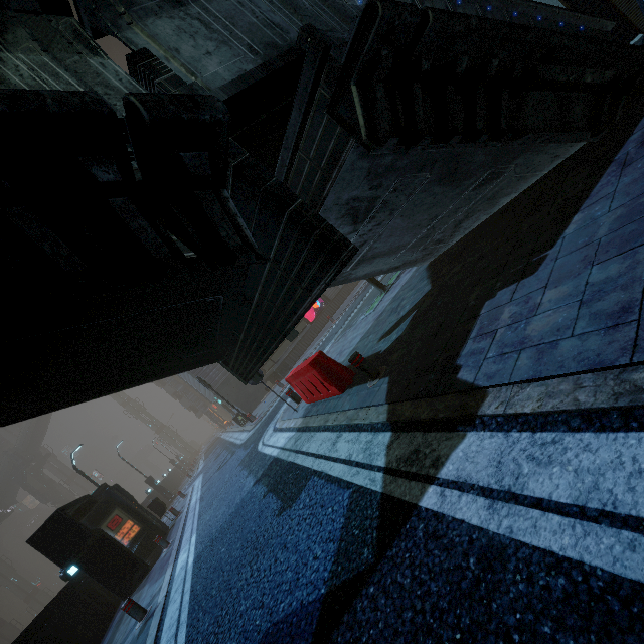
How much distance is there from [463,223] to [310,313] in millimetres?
17143

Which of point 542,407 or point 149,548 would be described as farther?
point 149,548

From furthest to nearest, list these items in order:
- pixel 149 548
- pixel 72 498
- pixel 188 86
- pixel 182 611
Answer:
pixel 72 498 > pixel 149 548 > pixel 182 611 > pixel 188 86

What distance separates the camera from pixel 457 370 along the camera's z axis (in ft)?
11.2

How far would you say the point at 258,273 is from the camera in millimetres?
2742

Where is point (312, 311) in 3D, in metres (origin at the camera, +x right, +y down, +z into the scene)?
(-0.69, -0.76, 23.30)

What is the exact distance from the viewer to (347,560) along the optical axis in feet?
9.20

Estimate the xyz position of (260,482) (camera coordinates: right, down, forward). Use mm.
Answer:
(-1404, 3641, 7305)

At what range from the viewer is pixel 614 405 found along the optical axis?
70.6 inches

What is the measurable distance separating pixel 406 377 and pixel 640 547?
122 inches

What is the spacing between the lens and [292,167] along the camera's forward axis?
3.76 m

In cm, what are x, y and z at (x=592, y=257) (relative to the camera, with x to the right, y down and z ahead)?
(239, -57, 284)

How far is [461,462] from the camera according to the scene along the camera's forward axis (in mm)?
2496

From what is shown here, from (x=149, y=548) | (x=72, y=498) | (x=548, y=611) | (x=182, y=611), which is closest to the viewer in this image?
(x=548, y=611)

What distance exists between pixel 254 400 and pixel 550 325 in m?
23.1

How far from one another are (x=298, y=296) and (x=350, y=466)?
2.53 metres

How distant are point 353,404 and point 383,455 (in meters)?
1.95

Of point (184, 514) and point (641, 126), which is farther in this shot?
point (184, 514)

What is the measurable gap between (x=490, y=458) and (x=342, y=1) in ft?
13.8

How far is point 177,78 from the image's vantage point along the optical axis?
6.72 feet

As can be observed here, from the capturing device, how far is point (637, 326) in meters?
1.98

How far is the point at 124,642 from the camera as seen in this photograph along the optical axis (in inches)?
292
